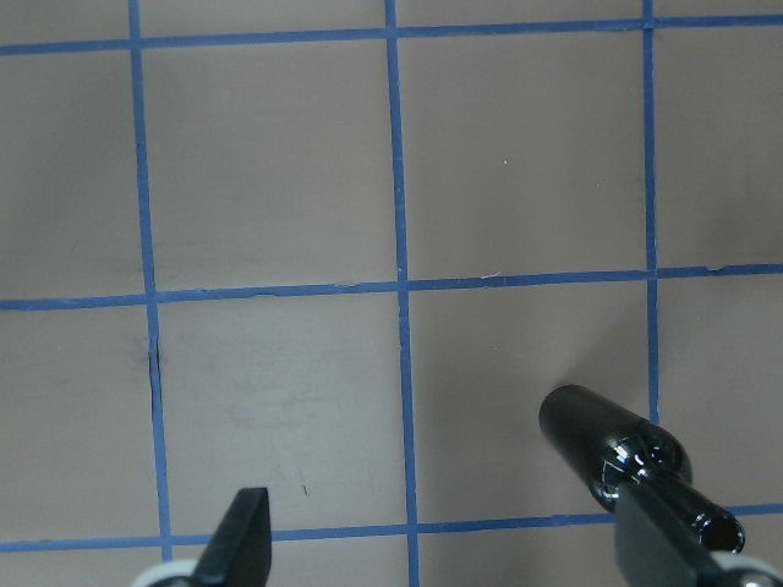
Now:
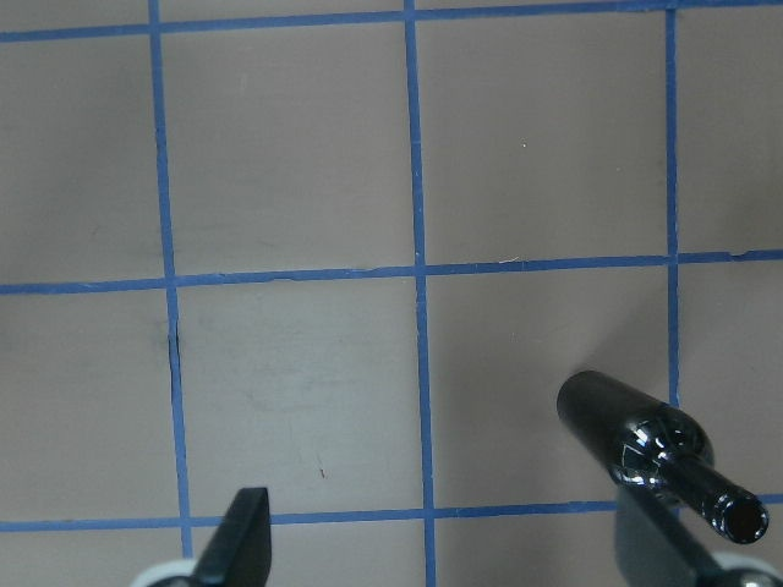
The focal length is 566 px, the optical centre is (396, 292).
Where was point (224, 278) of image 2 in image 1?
[205, 294]
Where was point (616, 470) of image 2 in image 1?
[596, 486]
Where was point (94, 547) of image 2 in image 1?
[73, 567]
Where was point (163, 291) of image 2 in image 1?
[143, 307]
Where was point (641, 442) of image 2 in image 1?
[621, 458]
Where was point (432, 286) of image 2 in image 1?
[414, 302]
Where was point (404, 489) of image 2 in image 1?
[387, 505]
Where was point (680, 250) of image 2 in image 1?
[659, 265]
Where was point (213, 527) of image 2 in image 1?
[194, 546]
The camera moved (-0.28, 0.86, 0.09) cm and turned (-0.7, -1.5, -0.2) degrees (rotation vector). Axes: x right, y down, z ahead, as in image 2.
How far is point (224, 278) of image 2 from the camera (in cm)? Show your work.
In image 1: (205, 294)
Lens distortion: small
With the camera's turn undone = (205, 294) rotated by (0.7, 1.5, 0.2) degrees = (221, 286)
Disparity in y = 286 - 278 = 8 px, too small to triangulate
Depth: about 54.6 cm
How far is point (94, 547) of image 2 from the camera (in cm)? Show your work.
In image 1: (73, 567)
Lens distortion: small
With the camera's turn undone = (73, 567) rotated by (0.7, 1.5, 0.2) degrees = (93, 554)
Disparity in y = 554 - 547 = 7 px, too small to triangulate
Depth: about 56.1 cm
